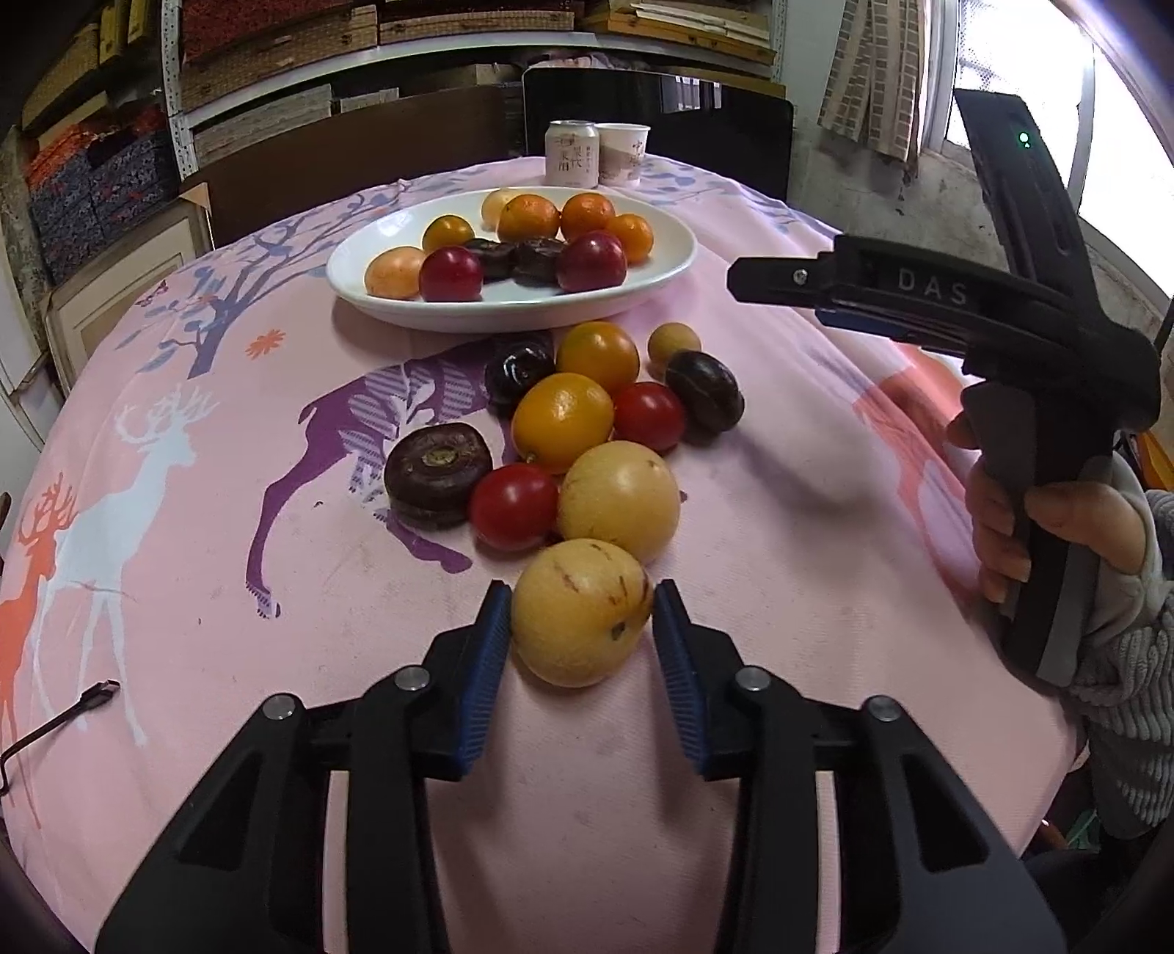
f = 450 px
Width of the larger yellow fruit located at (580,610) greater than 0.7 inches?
Yep

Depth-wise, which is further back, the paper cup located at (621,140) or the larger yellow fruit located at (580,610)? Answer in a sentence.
Comparing the larger yellow fruit located at (580,610) and the paper cup located at (621,140), the more distant object is the paper cup.

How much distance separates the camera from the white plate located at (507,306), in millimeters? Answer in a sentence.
Along the camera's viewing axis, the white plate located at (507,306) is 193 millimeters out.

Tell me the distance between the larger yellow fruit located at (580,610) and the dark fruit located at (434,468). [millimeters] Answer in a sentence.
As the crow flies, the larger yellow fruit located at (580,610) to the dark fruit located at (434,468) is 81 millimeters.

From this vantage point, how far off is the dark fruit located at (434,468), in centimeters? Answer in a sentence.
In camera coordinates, the dark fruit located at (434,468) has a depth of 15.4 centimeters.

